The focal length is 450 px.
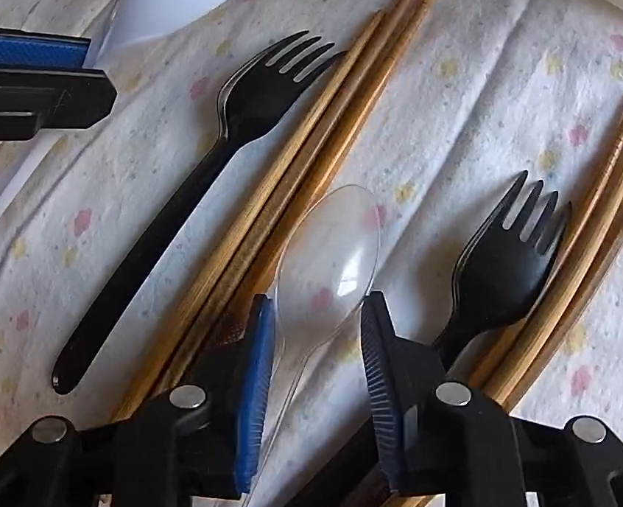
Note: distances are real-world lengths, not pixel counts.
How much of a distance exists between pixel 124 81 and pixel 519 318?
175 mm

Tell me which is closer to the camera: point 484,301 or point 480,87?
point 484,301

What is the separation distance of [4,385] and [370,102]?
184mm

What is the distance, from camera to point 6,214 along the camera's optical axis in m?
0.168

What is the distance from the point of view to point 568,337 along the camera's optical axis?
125 mm

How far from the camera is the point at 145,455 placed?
2.62 inches

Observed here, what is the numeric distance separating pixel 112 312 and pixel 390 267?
0.317ft

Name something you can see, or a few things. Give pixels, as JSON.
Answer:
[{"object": "clear plastic spoon", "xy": [331, 265]}]

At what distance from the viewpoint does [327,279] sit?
0.450 feet

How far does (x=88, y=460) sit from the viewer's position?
0.070m

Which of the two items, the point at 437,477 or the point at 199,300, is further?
the point at 199,300

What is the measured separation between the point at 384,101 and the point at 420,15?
0.040 m

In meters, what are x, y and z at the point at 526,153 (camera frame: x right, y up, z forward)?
(0.073, 0.032, 0.138)

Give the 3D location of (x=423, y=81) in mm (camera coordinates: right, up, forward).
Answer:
(40, 60, 149)

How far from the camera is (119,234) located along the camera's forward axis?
6.17 inches

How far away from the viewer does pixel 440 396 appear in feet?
0.262

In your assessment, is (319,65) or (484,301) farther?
(319,65)

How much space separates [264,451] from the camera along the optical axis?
13.3cm
